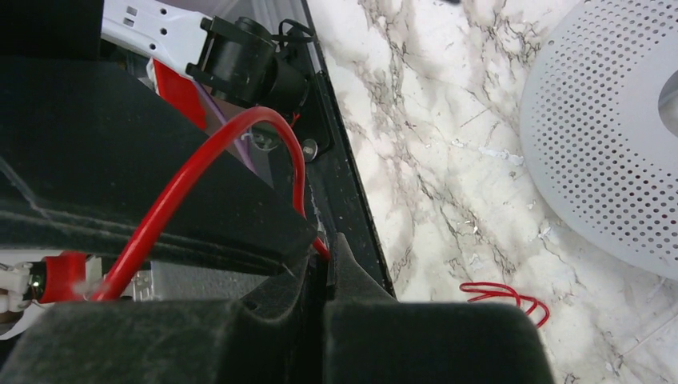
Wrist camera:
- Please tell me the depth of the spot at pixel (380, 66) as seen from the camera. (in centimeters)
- 39.9 centimeters
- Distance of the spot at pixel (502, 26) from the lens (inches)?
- 12.5 inches
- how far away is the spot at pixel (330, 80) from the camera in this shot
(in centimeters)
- 45.0 centimeters
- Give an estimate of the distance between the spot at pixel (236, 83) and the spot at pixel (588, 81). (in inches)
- 12.0 inches
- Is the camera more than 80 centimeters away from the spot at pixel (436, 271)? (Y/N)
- N
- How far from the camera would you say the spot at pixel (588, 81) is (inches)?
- 8.5 inches
